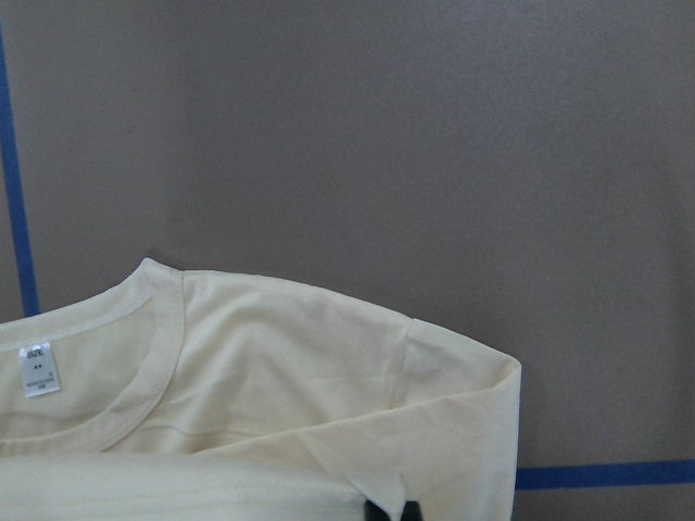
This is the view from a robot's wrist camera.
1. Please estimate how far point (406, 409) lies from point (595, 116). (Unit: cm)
15.1 centimeters
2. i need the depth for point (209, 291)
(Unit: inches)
9.7 inches
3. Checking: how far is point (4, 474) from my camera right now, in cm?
21.5 centimeters
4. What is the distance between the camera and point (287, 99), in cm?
24.1 centimeters
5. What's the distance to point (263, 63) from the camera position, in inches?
9.6 inches
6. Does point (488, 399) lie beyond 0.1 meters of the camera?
yes
